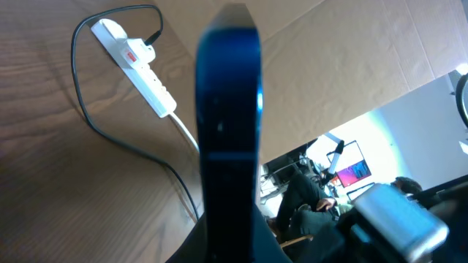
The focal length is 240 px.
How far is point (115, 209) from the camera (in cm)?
29.1
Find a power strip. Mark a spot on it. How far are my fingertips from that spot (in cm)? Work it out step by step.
Where the fingertips would meet: pixel (233, 215), depth ~ 9.5 cm
Power strip: pixel (132, 55), depth ~ 42.2 cm
Ahead = object depth - fingertip depth = 42.2 - 9.5 = 32.7 cm
Right of the fingertips ~ -18.3 cm
Down from the fingertips ~ -17.1 cm
Distance = sqrt(ahead**2 + right**2 + down**2) = sqrt(32.7**2 + (-18.3)**2 + (-17.1)**2) = 41.2 cm
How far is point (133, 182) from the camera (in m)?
0.34
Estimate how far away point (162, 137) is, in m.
0.46
